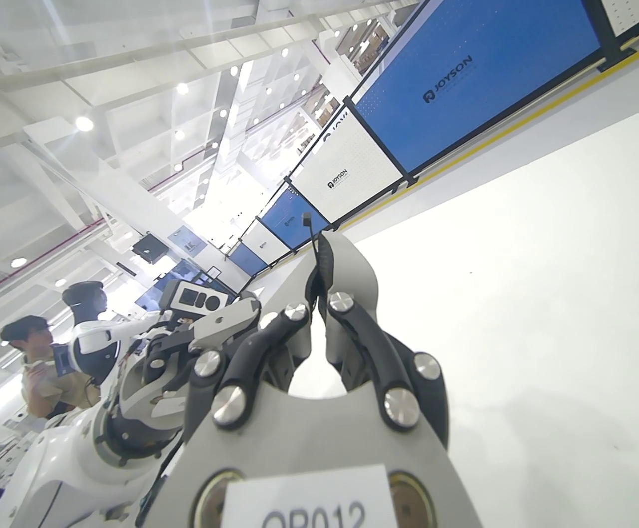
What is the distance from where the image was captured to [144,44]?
2.959 meters

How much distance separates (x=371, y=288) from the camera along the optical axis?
0.332 feet

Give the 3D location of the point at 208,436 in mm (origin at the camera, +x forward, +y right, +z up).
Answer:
(55, -32, -47)

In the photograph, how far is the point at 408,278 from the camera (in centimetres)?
39.1

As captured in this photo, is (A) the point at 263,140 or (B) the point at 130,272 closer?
(B) the point at 130,272

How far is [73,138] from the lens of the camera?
8.784 ft

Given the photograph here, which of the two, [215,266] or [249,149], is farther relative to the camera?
[249,149]

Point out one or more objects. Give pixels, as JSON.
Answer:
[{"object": "zip tie", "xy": [313, 239]}]

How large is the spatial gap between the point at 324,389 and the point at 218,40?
4.860m

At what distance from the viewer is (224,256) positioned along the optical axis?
379.1 centimetres

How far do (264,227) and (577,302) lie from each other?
10.714 feet

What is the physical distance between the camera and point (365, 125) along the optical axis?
6.317 feet

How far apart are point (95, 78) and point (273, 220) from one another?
2.623m

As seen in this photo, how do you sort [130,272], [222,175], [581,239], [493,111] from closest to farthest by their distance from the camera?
[581,239] → [493,111] → [130,272] → [222,175]

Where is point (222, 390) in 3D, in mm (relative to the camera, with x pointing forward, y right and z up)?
(61, -31, -39)

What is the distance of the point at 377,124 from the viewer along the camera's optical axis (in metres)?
1.886

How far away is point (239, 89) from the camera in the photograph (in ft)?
14.068

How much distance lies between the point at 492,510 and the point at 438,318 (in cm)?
16.7
